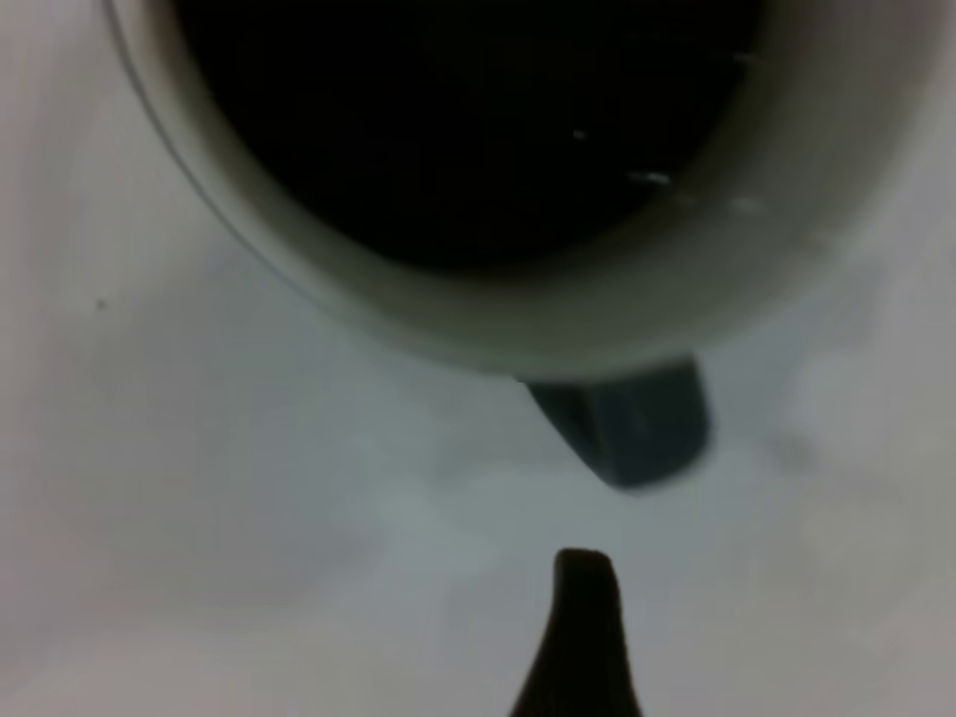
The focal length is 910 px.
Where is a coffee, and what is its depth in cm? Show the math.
Position in the image: (459, 135)
Endpoints: (239, 135), (710, 135)
Apparent size = 710 - 239 = 471 px
Actual size ~ 10.1 cm
Distance from the camera = focal length * actual size / apparent size = 910 * 10.1 / 471 = 19.5 cm
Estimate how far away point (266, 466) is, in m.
0.204
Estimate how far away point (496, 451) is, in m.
0.219
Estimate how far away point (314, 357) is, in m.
0.197
